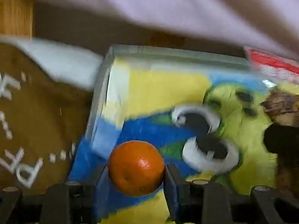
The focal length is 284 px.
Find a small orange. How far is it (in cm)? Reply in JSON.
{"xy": [136, 168], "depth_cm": 13.8}
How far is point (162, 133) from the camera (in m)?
0.268
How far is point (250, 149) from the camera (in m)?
0.259
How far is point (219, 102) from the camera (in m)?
0.303
